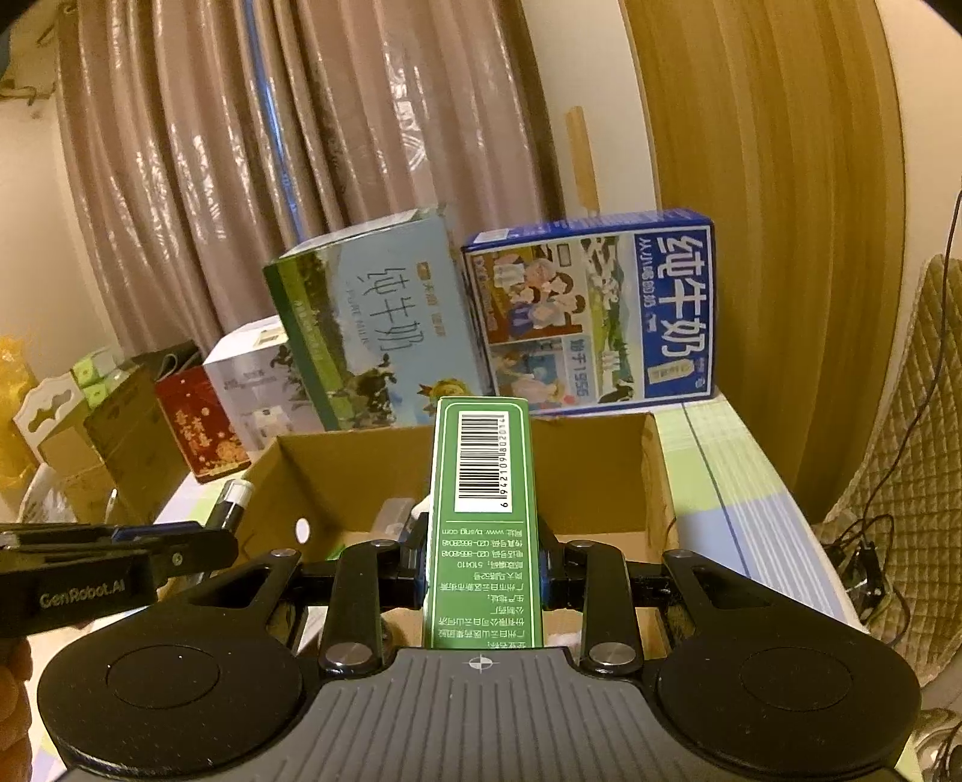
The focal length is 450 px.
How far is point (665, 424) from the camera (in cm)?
50.5
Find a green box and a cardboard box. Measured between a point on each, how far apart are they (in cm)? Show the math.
Green box: pixel (482, 601), depth ≈ 9.3 cm
Cardboard box: pixel (372, 305), depth ≈ 45.7 cm
Offset across the image ≈ 19.4 cm
Depth offset = 45.7 - 9.3 = 36.4 cm
Distance = sqrt(offset across the image^2 + depth offset^2) = sqrt(19.4^2 + 36.4^2) = 41.2 cm
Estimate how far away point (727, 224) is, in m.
0.504
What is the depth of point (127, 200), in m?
1.185
